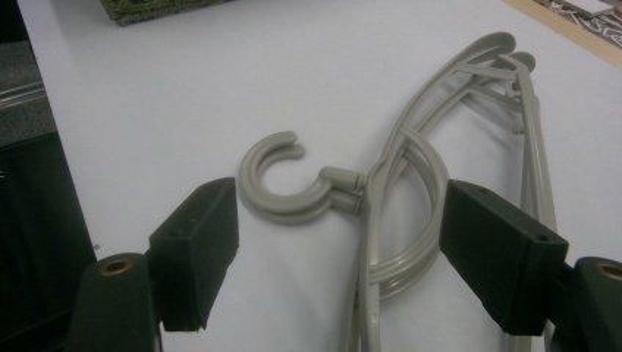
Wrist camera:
Q1. depth of the spot at [363, 116]
(Unit: m)
A1. ~0.264 meters

Q2. camera to the spot at [280, 231] distance pls
(Unit: m)
A2. ~0.199 meters

Q3. Give me the range from the camera to the spot at [109, 311]. (Unit: m)
A3. ~0.054 meters

Q4. I want to know how far the spot at [288, 121] is from the camera. (Unit: m)
A4. ~0.253 meters

Q5. Please report the distance between the lens and the spot at [520, 321]. (Unit: m)
A5. ~0.073 meters

Q6. does the camera sit more than 0.7 meters from the spot at [493, 50]
A6. No

Q7. Depth reading at the spot at [434, 216]? (Unit: m)
A7. ~0.188 meters

Q8. Using depth, how far is the spot at [109, 311] from the spot at [280, 231]? (Unit: m)
A8. ~0.147 meters

